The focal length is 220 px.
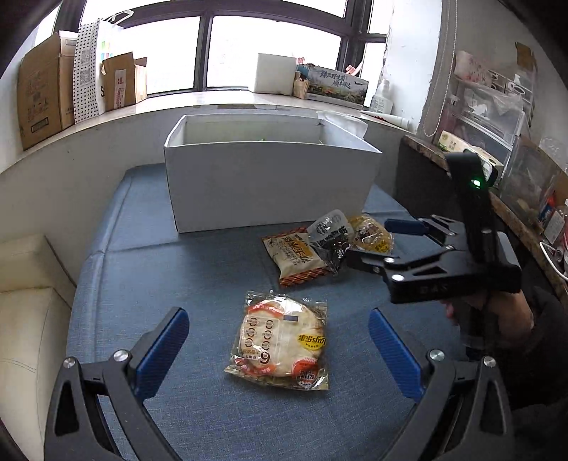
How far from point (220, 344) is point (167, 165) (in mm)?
192

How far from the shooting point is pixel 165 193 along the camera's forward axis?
0.340 meters

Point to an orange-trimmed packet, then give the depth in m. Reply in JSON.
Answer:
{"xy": [292, 256], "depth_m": 0.241}

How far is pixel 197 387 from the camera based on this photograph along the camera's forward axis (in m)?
0.143

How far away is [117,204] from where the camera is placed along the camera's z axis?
0.994ft

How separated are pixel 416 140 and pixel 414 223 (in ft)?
1.866

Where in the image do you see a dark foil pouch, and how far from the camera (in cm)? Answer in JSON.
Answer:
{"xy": [330, 236], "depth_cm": 28.2}

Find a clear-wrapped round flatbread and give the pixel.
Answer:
[280, 342]

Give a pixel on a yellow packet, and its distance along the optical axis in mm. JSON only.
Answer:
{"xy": [372, 234], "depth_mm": 291}

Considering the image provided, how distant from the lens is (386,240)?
0.935ft

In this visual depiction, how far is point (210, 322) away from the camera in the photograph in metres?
0.190

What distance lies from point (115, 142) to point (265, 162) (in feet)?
1.350

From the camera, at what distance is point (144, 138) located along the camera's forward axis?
386 millimetres

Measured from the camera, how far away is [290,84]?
0.709 meters

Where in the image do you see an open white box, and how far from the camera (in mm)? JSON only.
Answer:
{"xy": [269, 184], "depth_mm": 261}

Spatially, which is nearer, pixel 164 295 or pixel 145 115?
pixel 164 295

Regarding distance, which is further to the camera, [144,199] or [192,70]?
[192,70]

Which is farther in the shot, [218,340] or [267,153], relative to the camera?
[267,153]

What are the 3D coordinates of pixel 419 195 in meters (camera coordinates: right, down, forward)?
(0.664, -0.240, 0.874)

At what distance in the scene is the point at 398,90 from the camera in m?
0.618

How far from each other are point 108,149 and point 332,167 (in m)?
0.500

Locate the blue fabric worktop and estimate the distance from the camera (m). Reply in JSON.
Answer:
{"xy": [142, 269], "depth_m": 0.219}

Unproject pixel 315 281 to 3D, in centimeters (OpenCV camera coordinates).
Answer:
(4.0, 4.1, 24.3)
